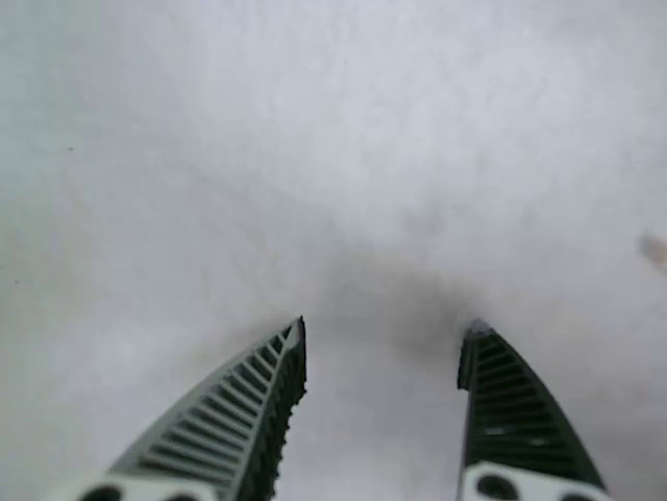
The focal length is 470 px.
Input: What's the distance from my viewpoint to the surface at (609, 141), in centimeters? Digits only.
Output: 11.5
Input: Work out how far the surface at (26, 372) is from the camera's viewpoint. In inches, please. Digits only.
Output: 5.3
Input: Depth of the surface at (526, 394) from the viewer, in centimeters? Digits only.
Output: 10.1
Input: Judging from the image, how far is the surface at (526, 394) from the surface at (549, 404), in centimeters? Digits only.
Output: 0.5
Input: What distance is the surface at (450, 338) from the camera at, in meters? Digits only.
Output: 0.127
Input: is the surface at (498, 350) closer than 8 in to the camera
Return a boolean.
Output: True
